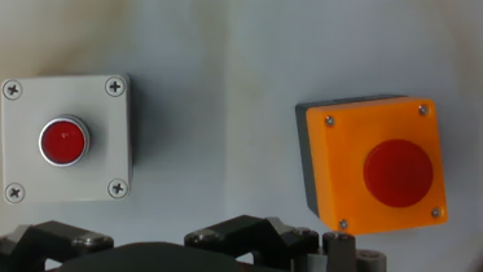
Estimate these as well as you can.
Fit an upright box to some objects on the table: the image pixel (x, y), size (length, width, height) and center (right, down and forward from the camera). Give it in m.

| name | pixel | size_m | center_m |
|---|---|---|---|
| orange box red button | [370, 165] | [0.079, 0.075, 0.084] | [0.080, 0.013, 0.404] |

